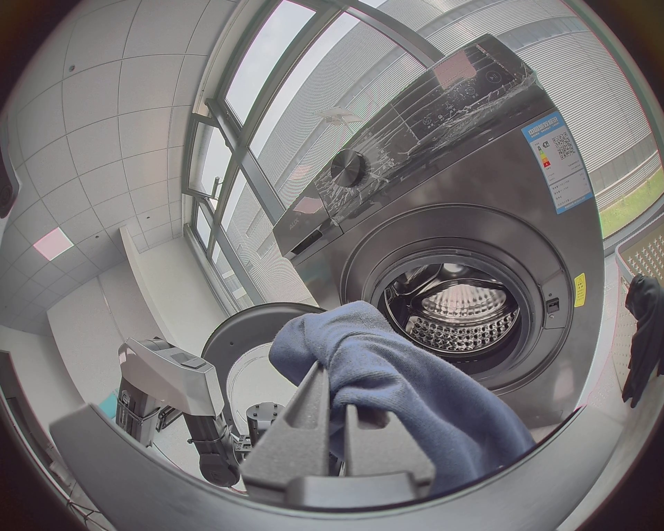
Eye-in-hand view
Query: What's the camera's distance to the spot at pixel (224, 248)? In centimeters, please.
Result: 248.4 cm.
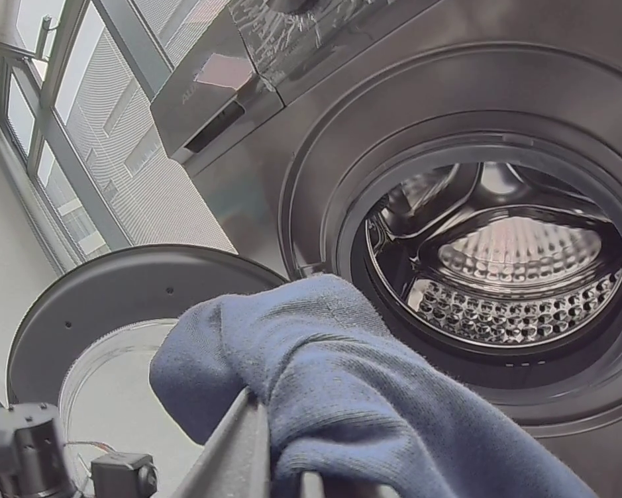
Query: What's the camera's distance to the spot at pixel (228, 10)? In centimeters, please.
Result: 27.5 cm.
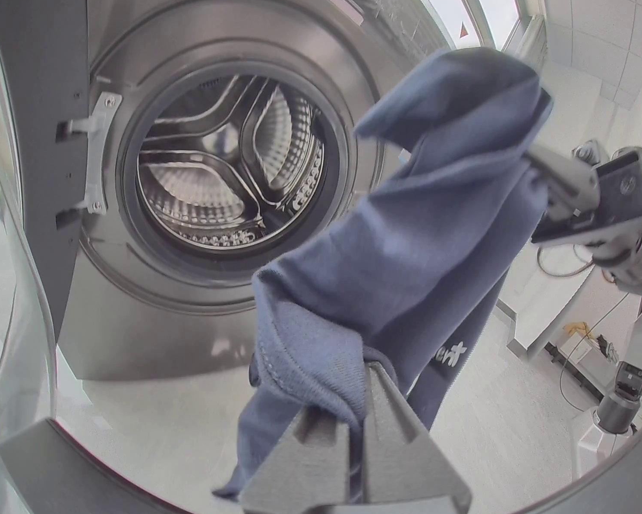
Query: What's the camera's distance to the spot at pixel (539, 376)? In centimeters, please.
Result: 110.1 cm.
